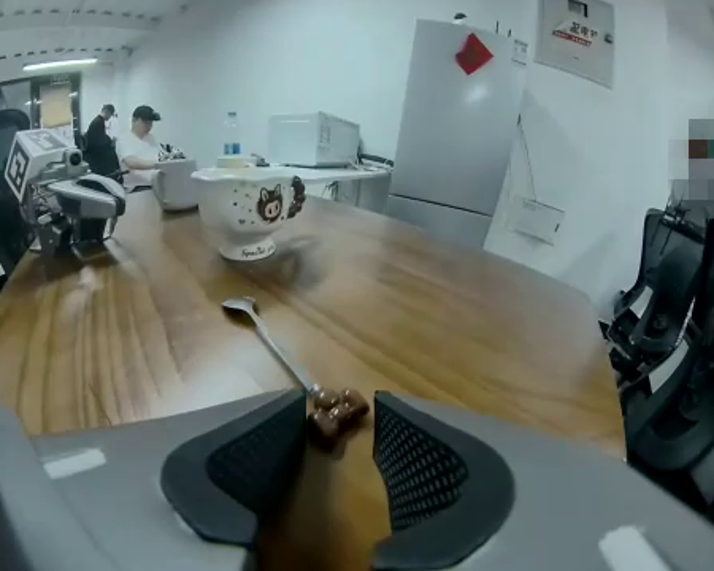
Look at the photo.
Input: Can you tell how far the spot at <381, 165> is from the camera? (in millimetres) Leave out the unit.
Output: 1425
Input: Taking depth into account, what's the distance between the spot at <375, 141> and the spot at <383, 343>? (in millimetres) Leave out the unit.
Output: 1758
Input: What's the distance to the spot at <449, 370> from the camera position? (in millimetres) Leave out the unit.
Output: 148
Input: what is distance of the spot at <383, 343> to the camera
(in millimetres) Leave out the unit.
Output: 163
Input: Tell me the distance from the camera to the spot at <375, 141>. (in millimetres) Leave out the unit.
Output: 1557
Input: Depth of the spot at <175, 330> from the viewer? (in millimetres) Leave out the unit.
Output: 142
